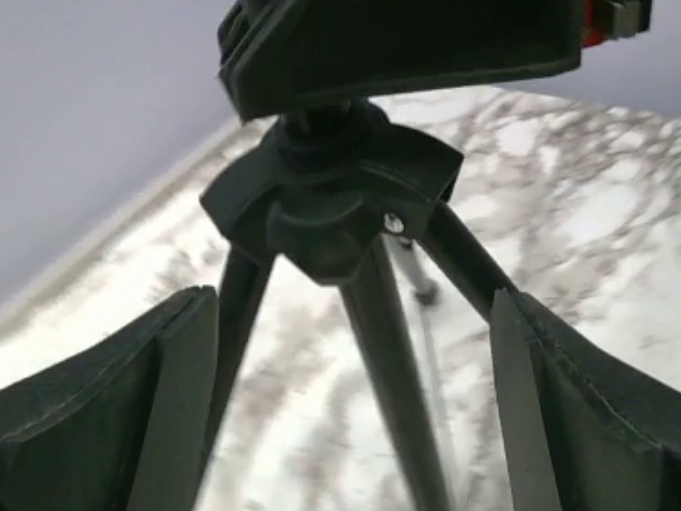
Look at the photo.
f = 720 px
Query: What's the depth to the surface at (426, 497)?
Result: 0.305 meters.
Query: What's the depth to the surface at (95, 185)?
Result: 0.666 meters.
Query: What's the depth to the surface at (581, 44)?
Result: 0.161 meters.
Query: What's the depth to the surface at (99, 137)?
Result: 0.655 meters.
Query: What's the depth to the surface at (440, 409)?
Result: 0.447 meters.
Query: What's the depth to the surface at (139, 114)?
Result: 0.682 meters.
